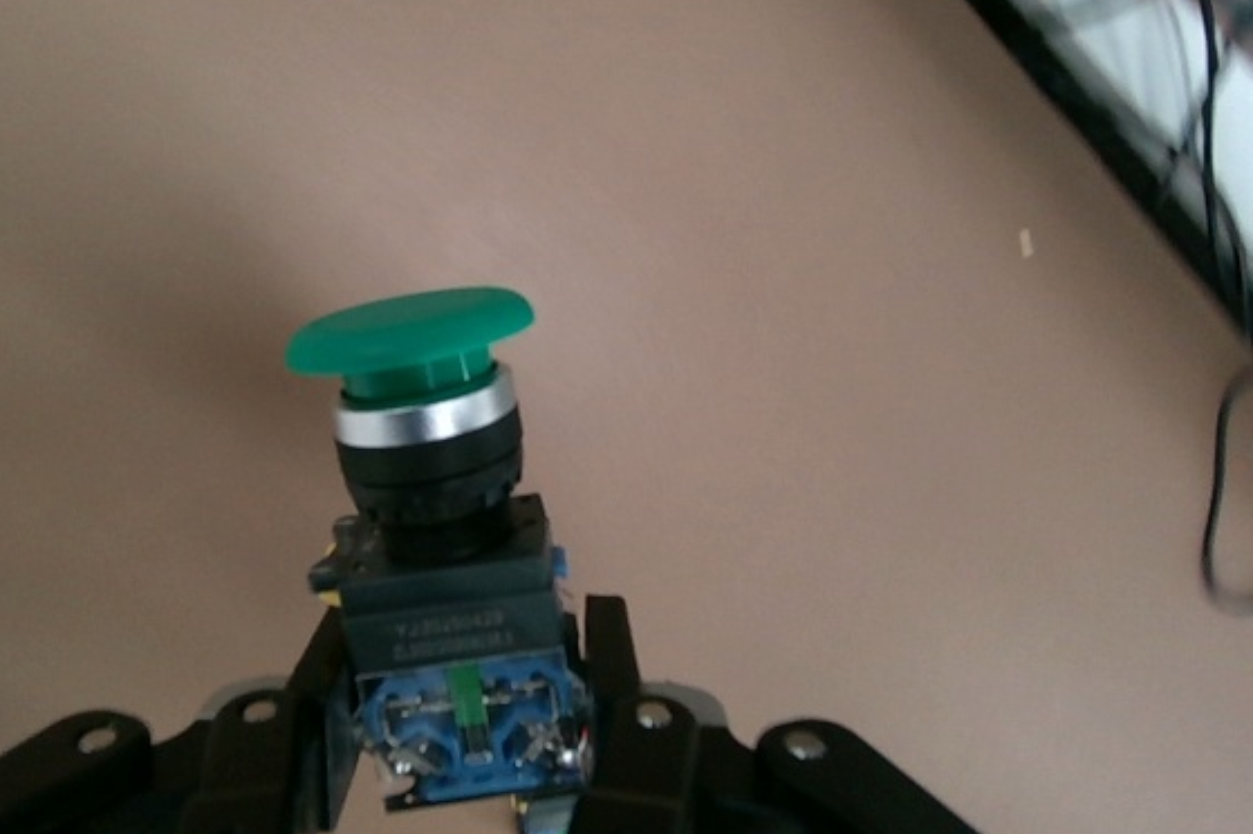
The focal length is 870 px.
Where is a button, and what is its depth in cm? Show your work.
Pixel: (413, 341)
Edges: (287, 361), (505, 337)
Size in the image = √((505 − 287)² + (361 − 337)²) = 219 px
Physical size ≈ 3.5 cm
Distance from the camera = focal length × physical size / size in the image = 870 × 3.5 / 219 = 13.9 cm
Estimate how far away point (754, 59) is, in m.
0.396
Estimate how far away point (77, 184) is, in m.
0.352
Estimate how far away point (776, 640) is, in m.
0.427
